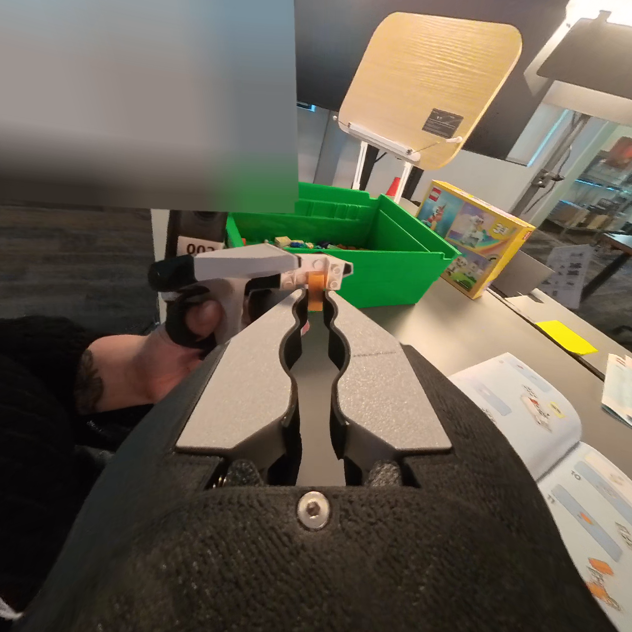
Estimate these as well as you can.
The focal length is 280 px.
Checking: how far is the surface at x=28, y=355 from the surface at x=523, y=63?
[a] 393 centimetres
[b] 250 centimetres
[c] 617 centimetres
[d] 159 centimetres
[b]
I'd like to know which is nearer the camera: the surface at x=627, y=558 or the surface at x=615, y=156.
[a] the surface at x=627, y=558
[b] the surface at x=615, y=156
[a]
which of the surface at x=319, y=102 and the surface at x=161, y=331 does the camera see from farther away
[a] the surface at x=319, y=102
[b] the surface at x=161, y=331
[a]
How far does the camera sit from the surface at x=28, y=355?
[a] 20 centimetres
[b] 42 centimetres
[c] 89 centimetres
[a]
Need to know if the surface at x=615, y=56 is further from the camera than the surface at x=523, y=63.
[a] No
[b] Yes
[a]
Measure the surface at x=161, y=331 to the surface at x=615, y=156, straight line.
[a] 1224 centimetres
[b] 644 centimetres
[b]
